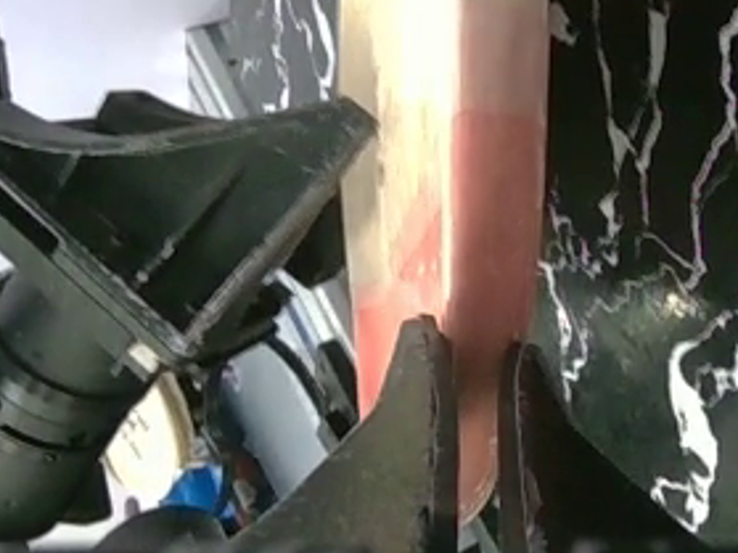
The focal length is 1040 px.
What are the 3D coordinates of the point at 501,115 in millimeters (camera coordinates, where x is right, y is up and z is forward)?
(16, 19, 122)

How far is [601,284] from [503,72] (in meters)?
0.157

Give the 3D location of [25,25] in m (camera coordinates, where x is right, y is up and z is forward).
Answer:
(-0.174, 0.129, 0.545)

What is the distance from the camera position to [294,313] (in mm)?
573

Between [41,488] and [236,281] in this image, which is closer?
[236,281]

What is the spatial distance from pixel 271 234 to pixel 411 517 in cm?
21.5

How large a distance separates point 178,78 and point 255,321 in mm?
329

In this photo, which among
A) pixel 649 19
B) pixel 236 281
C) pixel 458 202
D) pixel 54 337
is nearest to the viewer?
pixel 458 202

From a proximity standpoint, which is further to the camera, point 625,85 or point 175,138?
point 175,138

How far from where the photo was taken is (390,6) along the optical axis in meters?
0.277

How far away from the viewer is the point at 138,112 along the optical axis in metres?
0.365

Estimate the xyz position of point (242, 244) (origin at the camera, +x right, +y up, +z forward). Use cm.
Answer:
(-3.5, 0.9, 29.7)

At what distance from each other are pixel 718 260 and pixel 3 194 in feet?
0.691

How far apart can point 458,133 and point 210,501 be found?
73.2cm

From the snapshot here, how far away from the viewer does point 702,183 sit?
215 mm

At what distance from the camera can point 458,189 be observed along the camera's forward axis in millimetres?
127

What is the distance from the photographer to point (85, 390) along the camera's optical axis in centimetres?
34.4

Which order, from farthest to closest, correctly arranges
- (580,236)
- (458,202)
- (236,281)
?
(236,281) → (580,236) → (458,202)

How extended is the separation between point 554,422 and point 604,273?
169 mm

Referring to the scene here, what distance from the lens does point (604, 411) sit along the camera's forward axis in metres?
0.290

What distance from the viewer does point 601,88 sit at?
23.9 cm

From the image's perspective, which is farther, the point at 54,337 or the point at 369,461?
the point at 54,337

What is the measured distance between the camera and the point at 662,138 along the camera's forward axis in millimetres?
223
